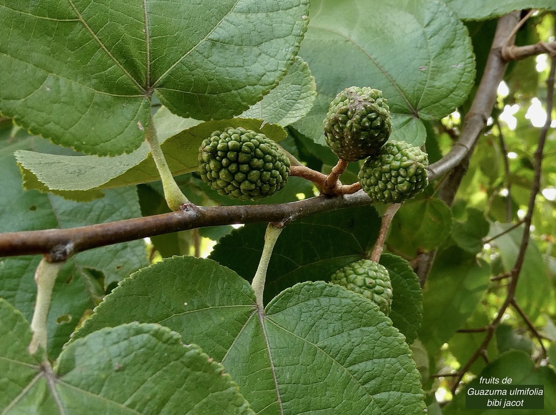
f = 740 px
The depth of the cluster of green fruit at 343,137 is 186 mm.
The depth of the green leaf at 127,165 is 206 mm.
The depth of the leaf petiole at 163,169 is 177 mm.
The depth of the round bumpy fruit at 243,164 is 183 mm.
